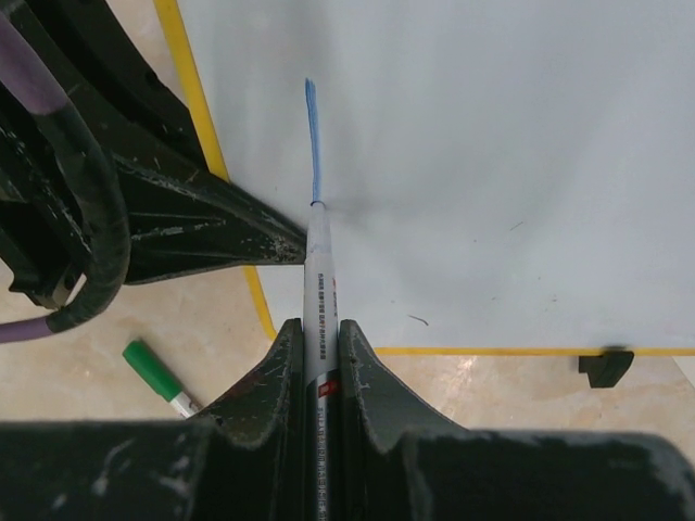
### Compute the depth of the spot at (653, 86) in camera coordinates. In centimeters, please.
13.5cm

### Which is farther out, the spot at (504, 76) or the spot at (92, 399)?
The spot at (92, 399)

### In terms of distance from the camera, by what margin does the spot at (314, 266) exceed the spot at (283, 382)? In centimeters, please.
6.0cm

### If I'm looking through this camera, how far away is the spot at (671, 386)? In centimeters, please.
27.7cm

